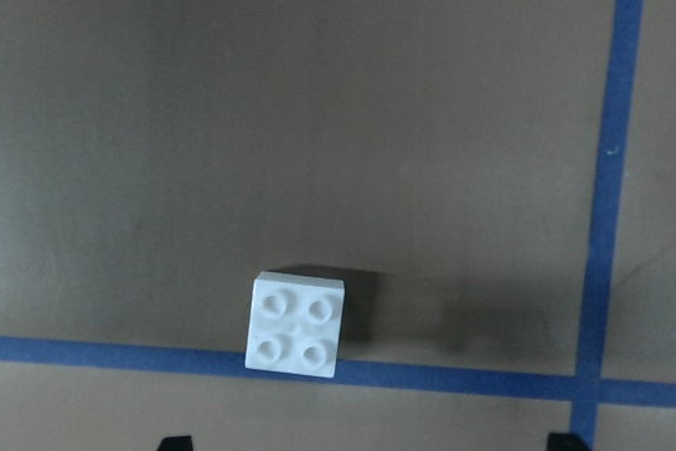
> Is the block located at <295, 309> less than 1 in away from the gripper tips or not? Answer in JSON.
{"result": false}
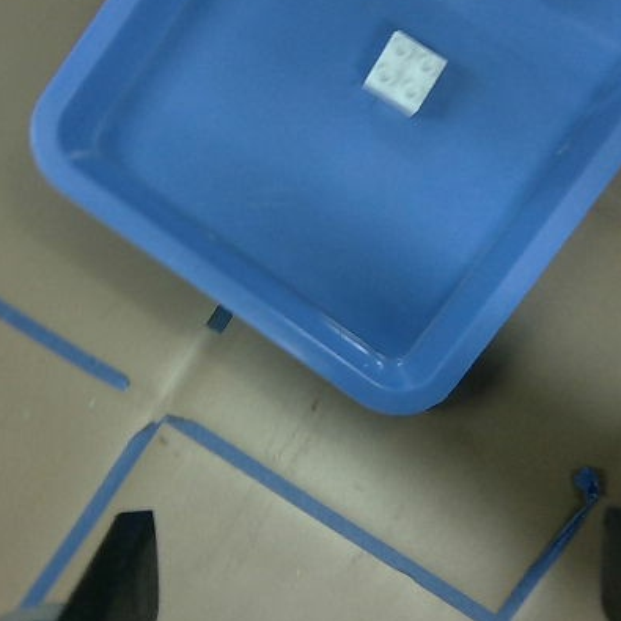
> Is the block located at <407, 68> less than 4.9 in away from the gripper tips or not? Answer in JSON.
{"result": false}
